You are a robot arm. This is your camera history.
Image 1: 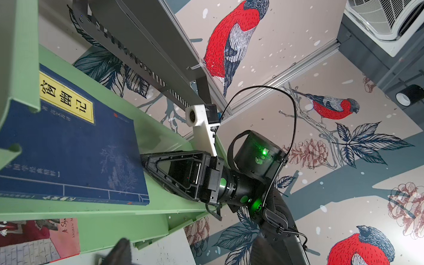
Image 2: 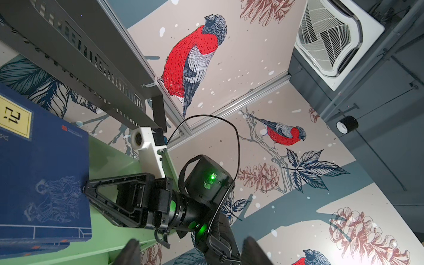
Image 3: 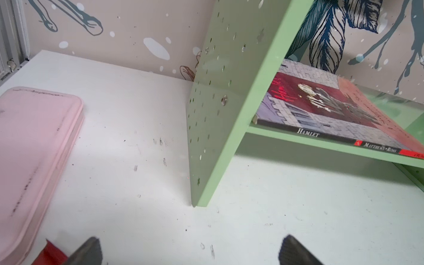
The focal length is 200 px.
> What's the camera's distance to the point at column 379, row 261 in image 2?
Depth: 28.4 inches.
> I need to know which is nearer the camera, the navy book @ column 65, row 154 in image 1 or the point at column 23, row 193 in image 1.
The closer one is the point at column 23, row 193 in image 1.
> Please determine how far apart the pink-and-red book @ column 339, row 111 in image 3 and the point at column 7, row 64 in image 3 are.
The distance is about 21.6 inches.
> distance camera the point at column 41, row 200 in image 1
Around 5.6 inches.
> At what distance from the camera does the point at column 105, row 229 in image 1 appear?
About 14.1 inches from the camera.
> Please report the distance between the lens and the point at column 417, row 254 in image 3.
About 12.3 inches from the camera.
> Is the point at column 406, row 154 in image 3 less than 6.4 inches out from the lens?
no
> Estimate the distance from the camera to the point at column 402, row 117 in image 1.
It's 30.8 inches away.
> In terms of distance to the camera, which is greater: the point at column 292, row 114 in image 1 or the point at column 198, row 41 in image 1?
Farther: the point at column 292, row 114 in image 1
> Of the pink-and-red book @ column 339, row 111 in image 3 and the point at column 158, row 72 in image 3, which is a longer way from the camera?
The point at column 158, row 72 in image 3 is further away.
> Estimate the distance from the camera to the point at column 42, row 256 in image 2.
7.1 inches from the camera.
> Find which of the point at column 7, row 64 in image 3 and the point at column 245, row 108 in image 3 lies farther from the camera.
The point at column 7, row 64 in image 3 is deeper.
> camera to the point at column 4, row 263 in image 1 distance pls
About 8.1 inches.
